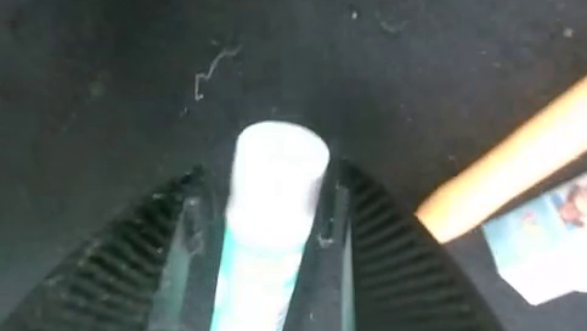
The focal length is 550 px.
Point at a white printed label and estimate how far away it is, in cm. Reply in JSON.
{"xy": [579, 216], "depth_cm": 12.2}
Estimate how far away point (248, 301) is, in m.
0.133
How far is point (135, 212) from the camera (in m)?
0.111
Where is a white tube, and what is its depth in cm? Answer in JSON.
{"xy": [269, 240], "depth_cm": 12.1}
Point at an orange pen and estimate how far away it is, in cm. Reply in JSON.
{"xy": [542, 149], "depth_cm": 11.9}
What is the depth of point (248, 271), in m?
0.128
